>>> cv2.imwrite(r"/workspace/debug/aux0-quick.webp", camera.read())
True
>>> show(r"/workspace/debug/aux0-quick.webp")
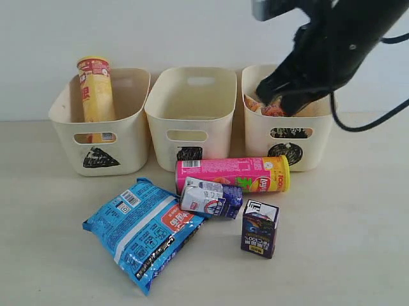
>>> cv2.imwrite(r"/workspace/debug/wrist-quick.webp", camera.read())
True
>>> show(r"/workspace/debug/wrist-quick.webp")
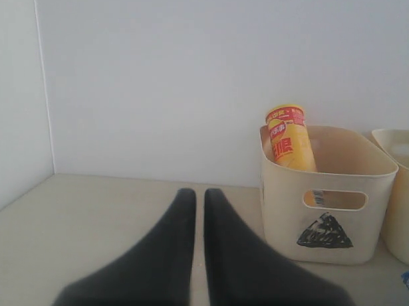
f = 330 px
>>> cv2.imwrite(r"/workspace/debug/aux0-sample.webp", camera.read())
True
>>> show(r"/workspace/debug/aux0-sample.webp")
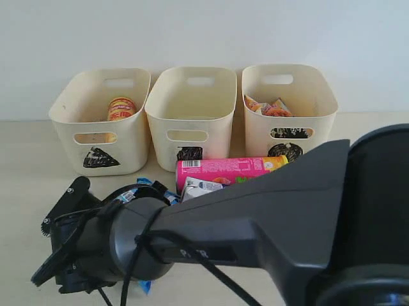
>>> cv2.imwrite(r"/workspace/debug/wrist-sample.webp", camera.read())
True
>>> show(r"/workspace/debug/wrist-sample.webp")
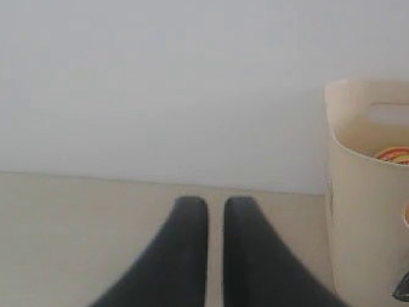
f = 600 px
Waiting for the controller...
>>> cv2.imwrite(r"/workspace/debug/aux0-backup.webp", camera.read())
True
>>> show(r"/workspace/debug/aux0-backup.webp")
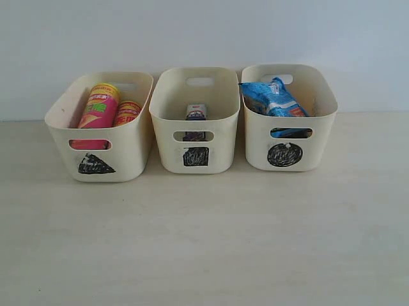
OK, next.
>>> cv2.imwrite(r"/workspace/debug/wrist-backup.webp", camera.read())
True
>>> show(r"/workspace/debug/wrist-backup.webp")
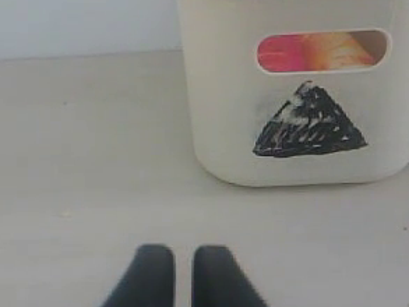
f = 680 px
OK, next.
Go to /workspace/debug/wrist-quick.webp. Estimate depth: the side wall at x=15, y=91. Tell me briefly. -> That's 63.8 centimeters.
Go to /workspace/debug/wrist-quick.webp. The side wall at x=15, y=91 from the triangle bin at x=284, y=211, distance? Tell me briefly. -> 55.0 centimeters
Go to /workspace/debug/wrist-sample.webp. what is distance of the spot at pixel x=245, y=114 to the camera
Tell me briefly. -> About 70.0 centimeters.
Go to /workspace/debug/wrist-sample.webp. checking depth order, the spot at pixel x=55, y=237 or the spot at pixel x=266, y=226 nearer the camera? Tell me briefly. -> The spot at pixel x=266, y=226, it seems.
